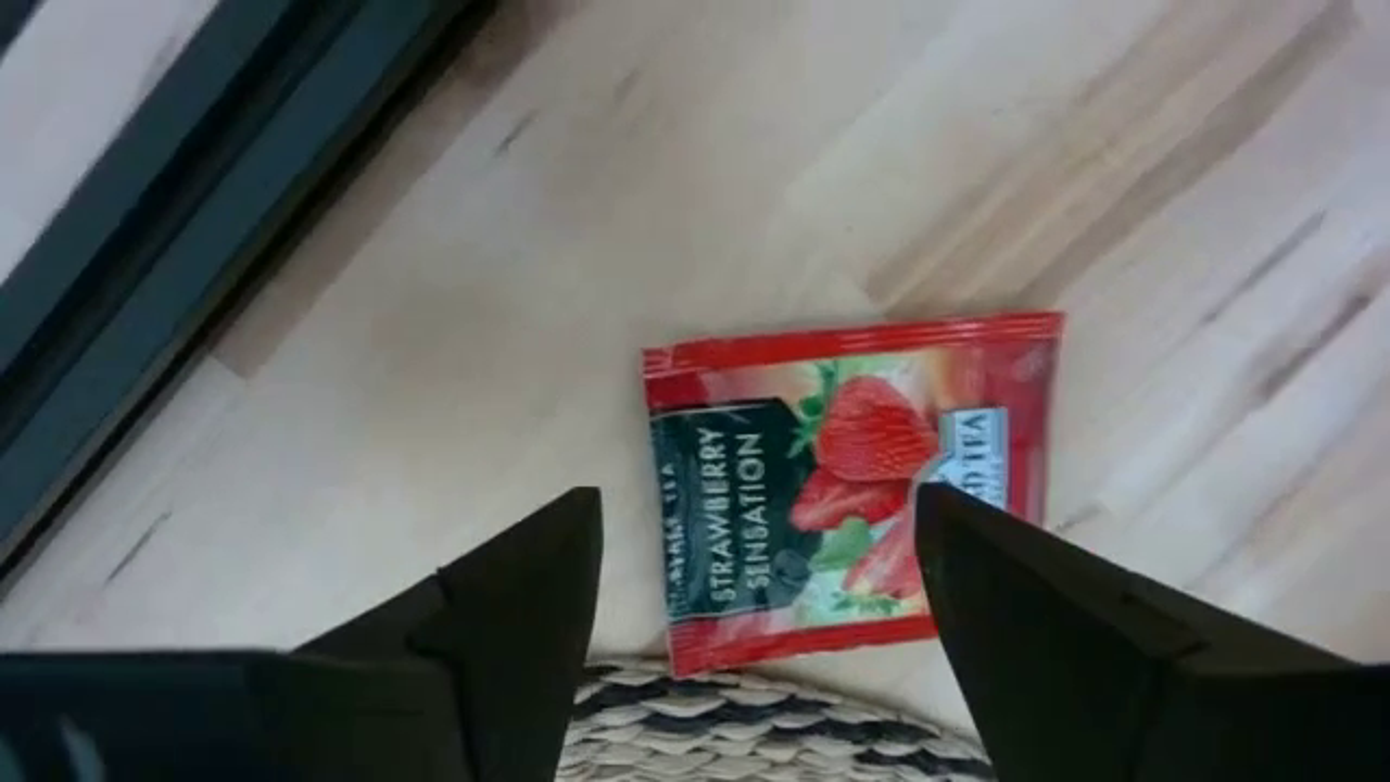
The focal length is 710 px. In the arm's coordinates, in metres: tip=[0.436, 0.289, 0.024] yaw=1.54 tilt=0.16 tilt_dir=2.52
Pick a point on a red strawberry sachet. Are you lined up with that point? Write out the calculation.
Red strawberry sachet: at (813, 420)
Where the gripper would land: (746, 483)
Error right in the picture ≈ 0.012 m
Error up in the picture ≈ 0.011 m
Picture right, in the arm's axes = (cos(yaw), sin(yaw)) = (cos(1.54), sin(1.54)) = (0.031, 1.000)
Picture up, in the arm's axes = (-sin(yaw), cos(yaw)) = (-1.000, 0.031)
Move = error right * picture right + error up * picture up = 0.012 * (0.031, 1.000) + 0.011 * (-1.000, 0.031) = (-0.011, 0.012) m
Target = tip + move = (0.436, 0.289) + (-0.011, 0.012) = (0.425, 0.301) m
Length of the move = sqrt((-0.011)^2 + 0.012^2) = 0.016 m
Lined up (within 0.02 m)? 0.016 < 0.02, so yes
